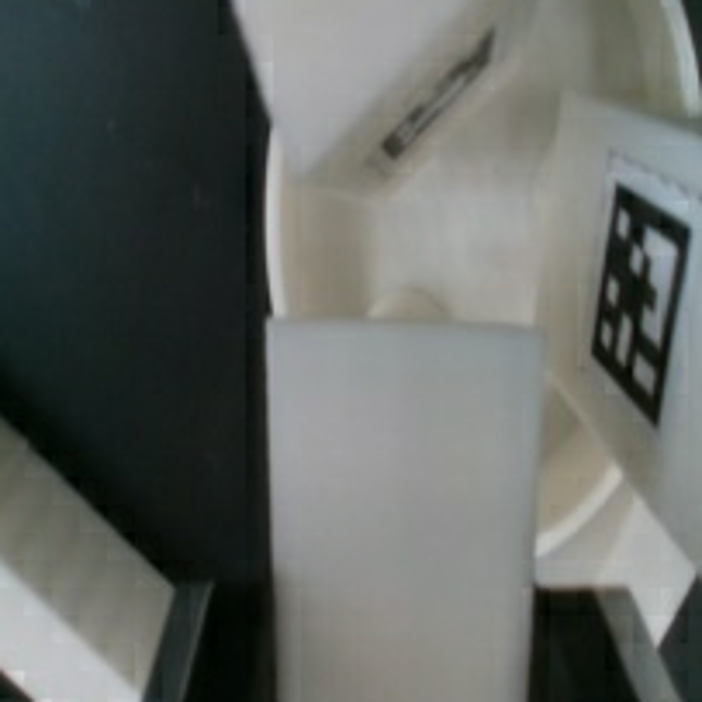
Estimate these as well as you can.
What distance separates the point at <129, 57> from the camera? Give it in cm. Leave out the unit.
16.1
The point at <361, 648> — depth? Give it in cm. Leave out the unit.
8.0
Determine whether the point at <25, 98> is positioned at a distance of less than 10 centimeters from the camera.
nope
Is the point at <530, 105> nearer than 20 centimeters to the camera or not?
yep
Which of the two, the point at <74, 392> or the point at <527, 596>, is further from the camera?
point at <74, 392>
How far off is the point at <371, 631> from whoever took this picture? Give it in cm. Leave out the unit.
7.9
